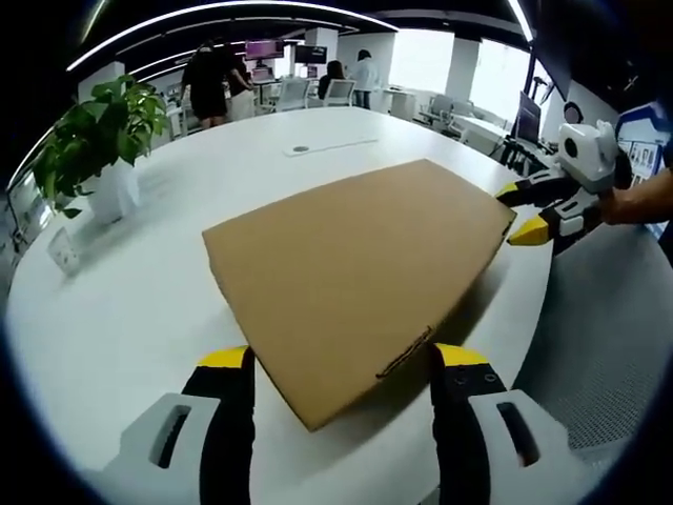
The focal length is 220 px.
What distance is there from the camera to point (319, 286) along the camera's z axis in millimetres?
118

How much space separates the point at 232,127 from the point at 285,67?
3728 millimetres

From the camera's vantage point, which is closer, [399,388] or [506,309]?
[399,388]

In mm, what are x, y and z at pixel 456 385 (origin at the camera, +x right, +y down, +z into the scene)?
(45, 54, 69)

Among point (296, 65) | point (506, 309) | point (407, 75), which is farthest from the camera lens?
point (407, 75)

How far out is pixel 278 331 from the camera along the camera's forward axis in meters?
0.098

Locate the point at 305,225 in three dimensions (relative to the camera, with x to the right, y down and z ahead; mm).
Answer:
(-26, -17, 150)

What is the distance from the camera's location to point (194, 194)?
356 mm

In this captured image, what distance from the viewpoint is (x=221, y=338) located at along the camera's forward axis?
7.15 inches

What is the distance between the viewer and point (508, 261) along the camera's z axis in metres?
0.288

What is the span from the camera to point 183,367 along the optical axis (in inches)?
5.95

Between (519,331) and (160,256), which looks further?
(160,256)

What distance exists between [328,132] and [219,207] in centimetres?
47.8

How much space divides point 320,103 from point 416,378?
321.8cm

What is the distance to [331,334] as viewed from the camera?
0.100 m

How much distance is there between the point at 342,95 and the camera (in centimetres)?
258.1

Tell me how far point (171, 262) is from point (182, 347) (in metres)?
0.131
